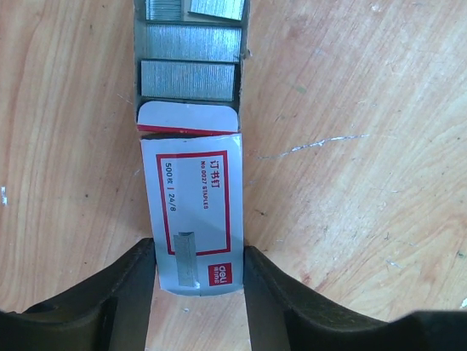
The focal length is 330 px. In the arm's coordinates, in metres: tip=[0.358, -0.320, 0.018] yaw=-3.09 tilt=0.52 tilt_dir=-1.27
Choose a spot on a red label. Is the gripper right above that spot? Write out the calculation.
Red label: at (220, 273)
Going straight down, the gripper lands at: (198, 248)
Offset right in the picture ≈ 0.012 m
Offset up in the picture ≈ -0.006 m
Picture right, in the arm's axes = (cos(yaw), sin(yaw)) = (cos(-3.09), sin(-3.09)) = (-0.999, -0.052)
Picture up, in the arm's axes = (-sin(yaw), cos(yaw)) = (0.052, -0.999)
Move = offset right * picture right + offset up * picture up = 0.012 * (-0.999, -0.052) + (-0.006) * (0.052, -0.999) = (-0.012, 0.005) m
New position = tip + move = (0.358, -0.320) + (-0.012, 0.005) = (0.346, -0.315) m
Distance to move = sqrt((-0.012)^2 + 0.005^2) = 0.013 m
Lined up (within 0.02 m)? 0.013 < 0.02, so yes
